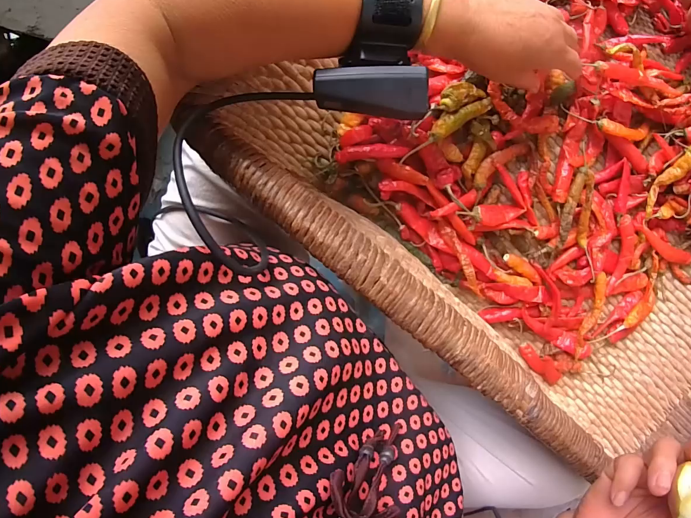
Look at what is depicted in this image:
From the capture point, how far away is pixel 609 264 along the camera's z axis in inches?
11.46

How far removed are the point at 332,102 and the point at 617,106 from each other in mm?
269

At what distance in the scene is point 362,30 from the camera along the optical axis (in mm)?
178

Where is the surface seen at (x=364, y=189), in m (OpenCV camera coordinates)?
(0.017, -0.063, 0.323)

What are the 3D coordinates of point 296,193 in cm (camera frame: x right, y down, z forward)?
(-3.3, -4.2, 23.6)

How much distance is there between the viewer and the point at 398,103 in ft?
0.659

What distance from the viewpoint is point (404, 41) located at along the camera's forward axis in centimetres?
18.8

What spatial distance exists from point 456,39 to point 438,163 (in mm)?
117

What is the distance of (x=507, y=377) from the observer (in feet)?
0.754

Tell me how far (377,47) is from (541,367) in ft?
1.050

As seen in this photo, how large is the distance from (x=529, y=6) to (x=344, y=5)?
0.132m

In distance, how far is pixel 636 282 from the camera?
0.282 meters

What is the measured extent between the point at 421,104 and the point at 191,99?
0.160 meters

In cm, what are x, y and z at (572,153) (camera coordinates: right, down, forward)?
(20.8, -10.0, 27.8)

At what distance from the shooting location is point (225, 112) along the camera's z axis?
0.267 meters

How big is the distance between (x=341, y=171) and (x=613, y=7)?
333mm

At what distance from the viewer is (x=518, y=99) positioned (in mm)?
286

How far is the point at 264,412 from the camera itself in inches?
5.66
